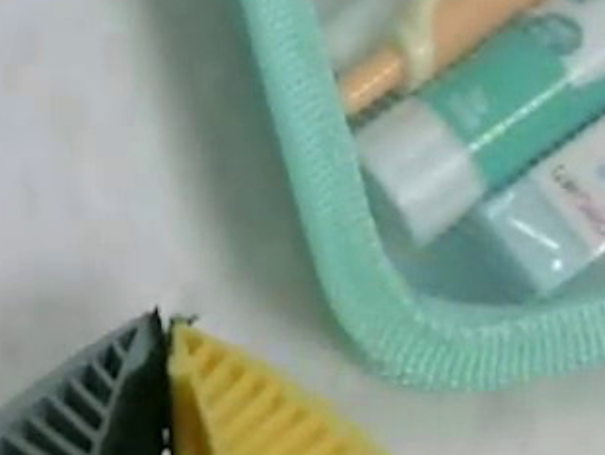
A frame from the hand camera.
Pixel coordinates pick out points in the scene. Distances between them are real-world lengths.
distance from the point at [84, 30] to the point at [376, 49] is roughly 5.8cm
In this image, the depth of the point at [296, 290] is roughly 16.6cm.
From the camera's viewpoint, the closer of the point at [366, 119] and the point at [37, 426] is the point at [37, 426].
